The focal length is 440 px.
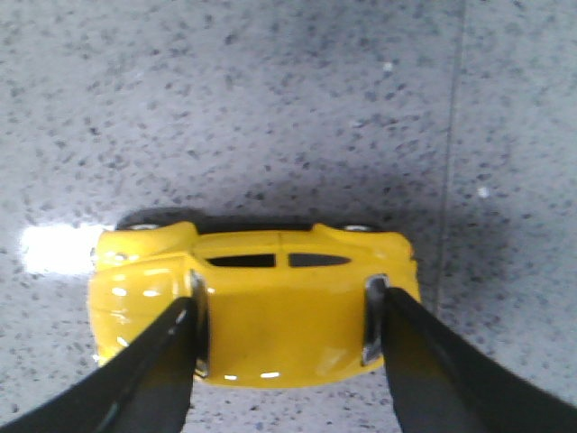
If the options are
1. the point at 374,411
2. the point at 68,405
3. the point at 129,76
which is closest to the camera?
the point at 68,405

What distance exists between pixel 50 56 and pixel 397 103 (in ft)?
0.370

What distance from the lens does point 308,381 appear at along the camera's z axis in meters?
0.113

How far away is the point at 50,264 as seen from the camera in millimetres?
148

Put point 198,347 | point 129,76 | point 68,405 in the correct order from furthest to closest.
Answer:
point 129,76
point 198,347
point 68,405

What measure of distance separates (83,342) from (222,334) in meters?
0.070

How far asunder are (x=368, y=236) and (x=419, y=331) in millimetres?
43

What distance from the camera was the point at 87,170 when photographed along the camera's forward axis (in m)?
0.145

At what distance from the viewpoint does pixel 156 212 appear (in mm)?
149

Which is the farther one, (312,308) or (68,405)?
(312,308)

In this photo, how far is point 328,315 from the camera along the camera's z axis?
4.42 inches

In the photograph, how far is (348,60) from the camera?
14.8cm

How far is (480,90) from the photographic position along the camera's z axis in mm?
153

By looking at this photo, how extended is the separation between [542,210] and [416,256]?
0.048 meters

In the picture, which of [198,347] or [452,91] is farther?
[452,91]

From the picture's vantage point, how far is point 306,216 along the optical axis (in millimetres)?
153

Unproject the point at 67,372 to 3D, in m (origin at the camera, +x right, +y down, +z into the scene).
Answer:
(-0.074, 0.057, 0.153)

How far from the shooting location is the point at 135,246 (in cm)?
12.4

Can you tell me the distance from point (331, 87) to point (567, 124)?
8.5cm

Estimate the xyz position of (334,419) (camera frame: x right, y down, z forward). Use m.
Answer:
(0.018, 0.078, 0.163)

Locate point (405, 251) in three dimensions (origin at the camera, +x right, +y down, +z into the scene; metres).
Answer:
(0.035, 0.013, 0.130)
